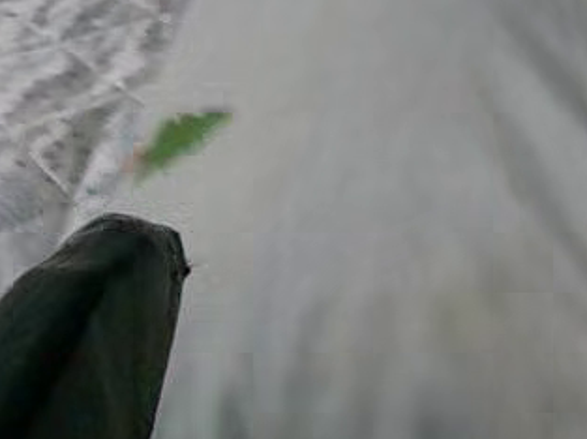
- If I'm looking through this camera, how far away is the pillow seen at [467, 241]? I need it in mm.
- 239 millimeters.
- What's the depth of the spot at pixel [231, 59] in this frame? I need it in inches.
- 13.9 inches.
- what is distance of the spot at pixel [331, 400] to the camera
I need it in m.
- 0.235 meters.
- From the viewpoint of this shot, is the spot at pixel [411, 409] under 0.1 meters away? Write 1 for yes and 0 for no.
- 0
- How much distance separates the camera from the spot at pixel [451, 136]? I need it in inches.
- 10.4 inches.
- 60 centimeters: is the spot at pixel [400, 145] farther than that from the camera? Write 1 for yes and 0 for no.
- 0
